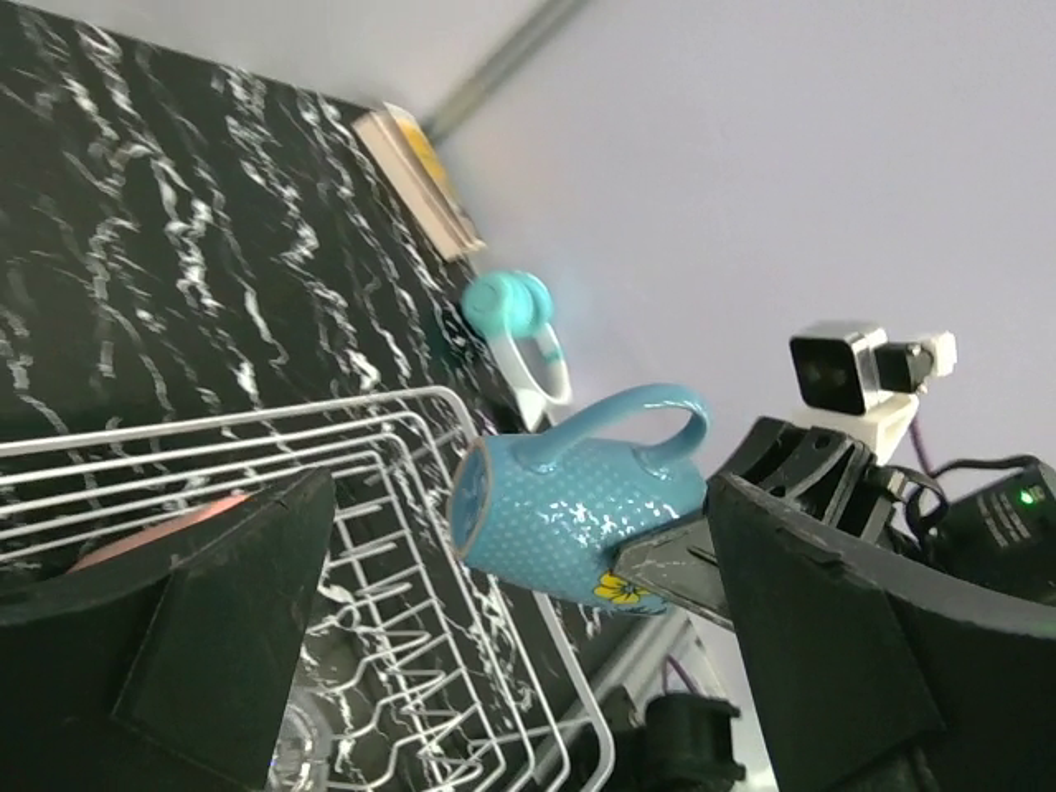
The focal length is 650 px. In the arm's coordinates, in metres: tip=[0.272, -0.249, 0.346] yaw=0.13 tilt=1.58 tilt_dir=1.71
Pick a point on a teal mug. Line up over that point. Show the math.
Teal mug: at (545, 507)
Spot straight below the gripper: (45, 736)
Offset right in the picture ≈ 0.086 m
Offset up in the picture ≈ 0.062 m
Picture right, in the arm's axes = (cos(yaw), sin(yaw)) = (cos(0.13), sin(0.13)) = (0.992, 0.130)
Picture up, in the arm's axes = (-sin(yaw), cos(yaw)) = (-0.130, 0.992)
Move = offset right × picture right + offset up × picture up = 0.086 × (0.992, 0.130) + 0.062 × (-0.130, 0.992) = (0.077, 0.073) m
Goal = tip + move = (0.272, -0.249) + (0.077, 0.073) = (0.349, -0.176) m
Distance to move = √(0.077² + 0.073²) = 0.106 m
Lined up before the move (within 0.02 m)? 0.106 ≥ 0.02, so no
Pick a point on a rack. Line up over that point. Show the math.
Rack: at (419, 675)
Spot straight below the gripper: (45, 736)
Offset right in the picture ≈ 0.232 m
Offset up in the picture ≈ 0.087 m
Picture right, in the arm's axes = (cos(yaw), sin(yaw)) = (cos(0.13), sin(0.13)) = (0.992, 0.130)
Picture up, in the arm's axes = (-sin(yaw), cos(yaw)) = (-0.130, 0.992)
Move = offset right × picture right + offset up × picture up = 0.232 × (0.992, 0.130) + 0.087 × (-0.130, 0.992) = (0.219, 0.116) m
Goal = tip + move = (0.272, -0.249) + (0.219, 0.116) = (0.491, -0.133) m
Distance to move = √(0.219² + 0.116²) = 0.248 m
Lined up before the move (within 0.02 m)? 0.248 ≥ 0.02, so no
